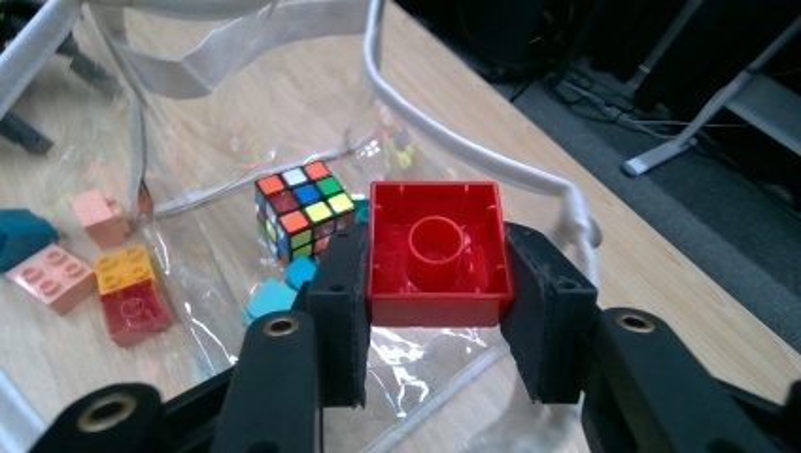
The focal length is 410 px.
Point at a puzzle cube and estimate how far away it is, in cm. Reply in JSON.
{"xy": [305, 204], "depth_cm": 29.6}
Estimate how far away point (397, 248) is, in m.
0.100
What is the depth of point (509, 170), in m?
0.151
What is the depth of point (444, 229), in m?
0.093
